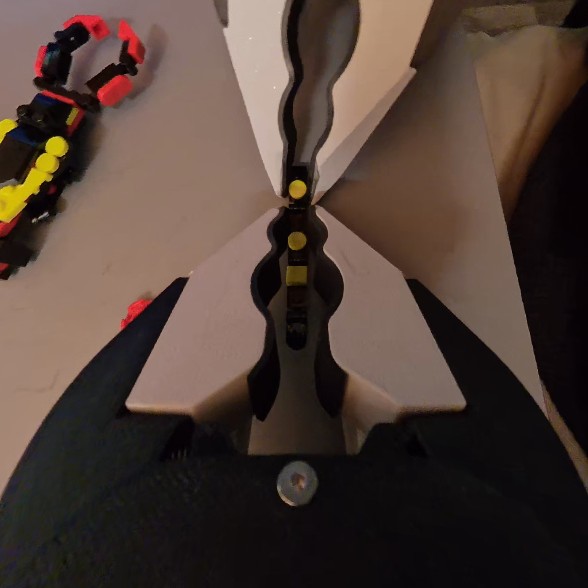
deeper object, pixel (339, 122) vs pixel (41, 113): Pixel (41, 113)
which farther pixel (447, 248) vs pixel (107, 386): Pixel (447, 248)
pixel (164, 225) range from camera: 15 cm
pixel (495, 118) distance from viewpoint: 20 cm
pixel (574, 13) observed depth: 28 cm
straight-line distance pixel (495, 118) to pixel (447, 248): 12 cm
